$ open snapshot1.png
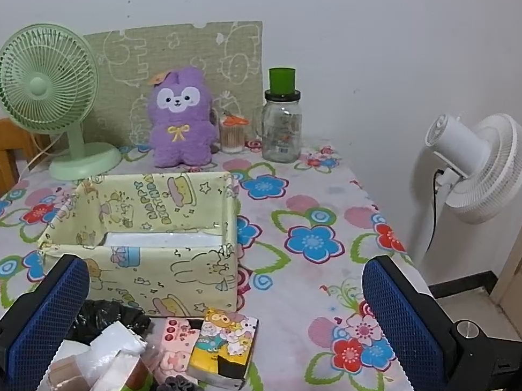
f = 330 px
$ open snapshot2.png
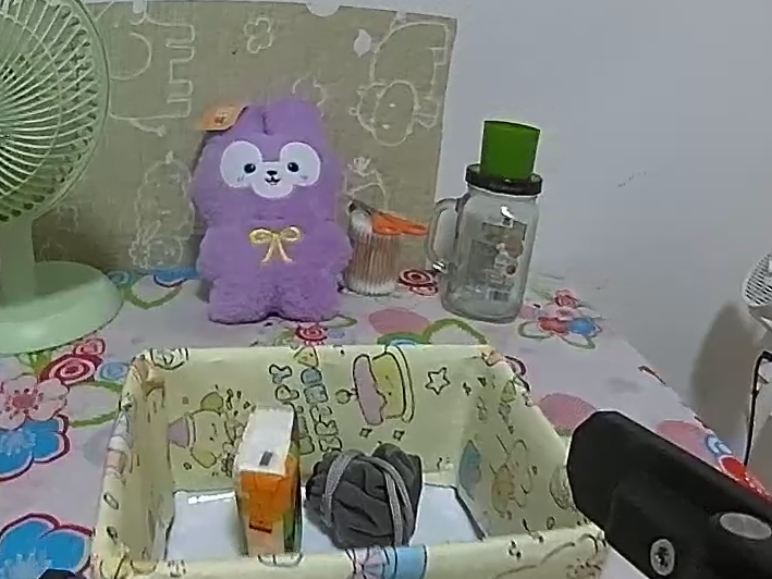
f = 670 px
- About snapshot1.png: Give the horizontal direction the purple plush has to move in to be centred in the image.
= right
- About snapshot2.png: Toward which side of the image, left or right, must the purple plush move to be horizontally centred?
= right
